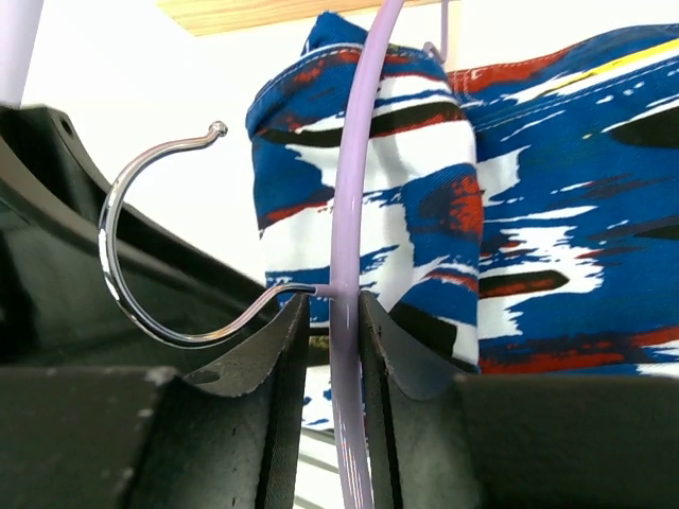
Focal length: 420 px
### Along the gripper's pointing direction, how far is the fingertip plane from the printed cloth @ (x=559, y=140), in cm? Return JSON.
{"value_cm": 9.9}

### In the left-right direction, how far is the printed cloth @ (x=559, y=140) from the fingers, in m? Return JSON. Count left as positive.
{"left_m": -0.115}

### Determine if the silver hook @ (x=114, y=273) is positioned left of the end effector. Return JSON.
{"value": true}

